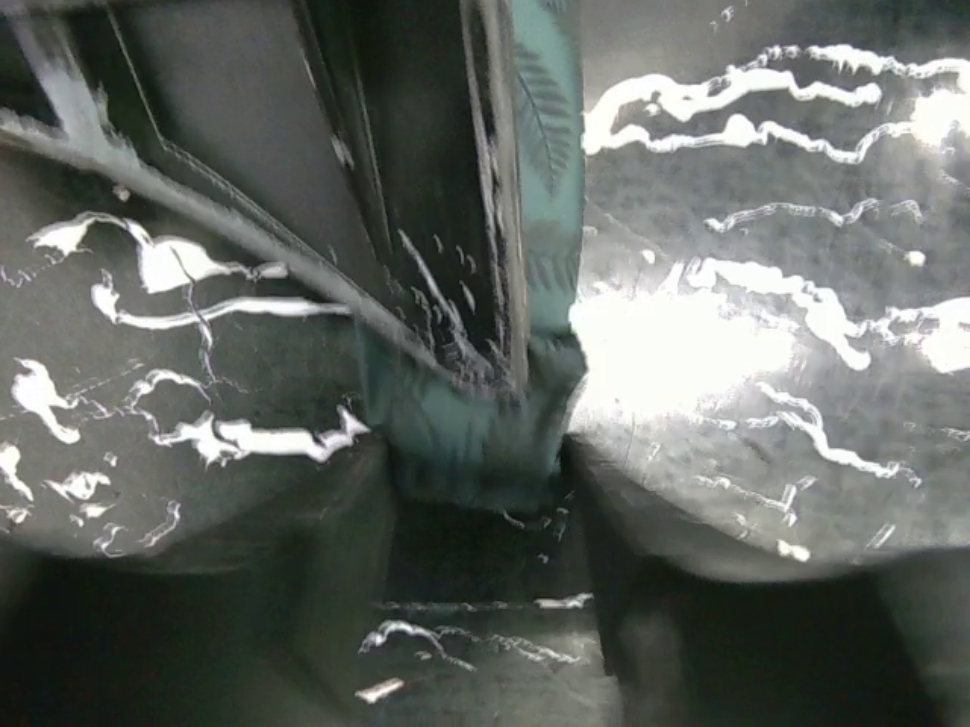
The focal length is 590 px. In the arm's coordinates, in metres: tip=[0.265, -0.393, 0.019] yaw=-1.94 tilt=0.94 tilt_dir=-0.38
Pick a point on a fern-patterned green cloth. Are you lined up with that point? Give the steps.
Fern-patterned green cloth: pixel (470, 450)
Where the gripper would land if lowered vertically: (479, 445)
Error right in the picture ≈ -0.002 m
Error up in the picture ≈ -0.001 m
Picture right, in the arm's axes = (cos(yaw), sin(yaw)) = (cos(-1.94), sin(-1.94)) = (-0.361, -0.933)
Picture up, in the arm's axes = (-sin(yaw), cos(yaw)) = (0.933, -0.361)
Move = error right * picture right + error up * picture up = -0.002 * (-0.361, -0.933) + (-0.001) * (0.933, -0.361) = (0.000, 0.002) m
Goal = tip + move = (0.265, -0.393) + (0.000, 0.002) = (0.265, -0.391) m
Distance to move = sqrt(0.000^2 + 0.002^2) = 0.002 m
Lined up (within 0.02 m)? 0.002 < 0.02, so yes
